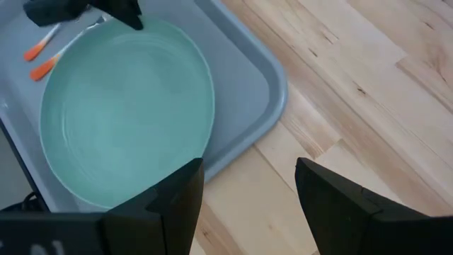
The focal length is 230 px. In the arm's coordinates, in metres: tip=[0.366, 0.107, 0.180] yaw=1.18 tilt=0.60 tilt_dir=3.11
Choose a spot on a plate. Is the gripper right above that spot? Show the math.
Plate: at (126, 122)
Where the gripper would land: (270, 172)
Offset right in the image ≈ -0.200 m
Offset up in the image ≈ 0.067 m
Image right, in the arm's axes = (cos(yaw), sin(yaw)) = (cos(1.18), sin(1.18)) = (0.381, 0.925)
Image up, in the arm's axes = (-sin(yaw), cos(yaw)) = (-0.925, 0.381)
Move = offset right * image right + offset up * image up = -0.200 * (0.381, 0.925) + 0.067 * (-0.925, 0.381) = (-0.138, -0.159) m
Target = tip + move = (0.366, 0.107) + (-0.138, -0.159) = (0.228, -0.052) m
Distance to move = sqrt((-0.138)^2 + (-0.159)^2) = 0.211 m
Lined up (within 0.02 m)? 0.211 >= 0.02, so no
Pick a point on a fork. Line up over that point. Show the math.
Fork: at (38, 73)
Where the gripper would land: (270, 172)
Offset right in the image ≈ -0.356 m
Offset up in the image ≈ 0.151 m
Image right, in the arm's axes = (cos(yaw), sin(yaw)) = (cos(1.18), sin(1.18)) = (0.381, 0.925)
Image up, in the arm's axes = (-sin(yaw), cos(yaw)) = (-0.925, 0.381)
Move = offset right * image right + offset up * image up = -0.356 * (0.381, 0.925) + 0.151 * (-0.925, 0.381) = (-0.275, -0.272) m
Target = tip + move = (0.366, 0.107) + (-0.275, -0.272) = (0.091, -0.165) m
Distance to move = sqrt((-0.275)^2 + (-0.272)^2) = 0.387 m
Already lined up (within 0.02 m)? 0.387 >= 0.02, so no
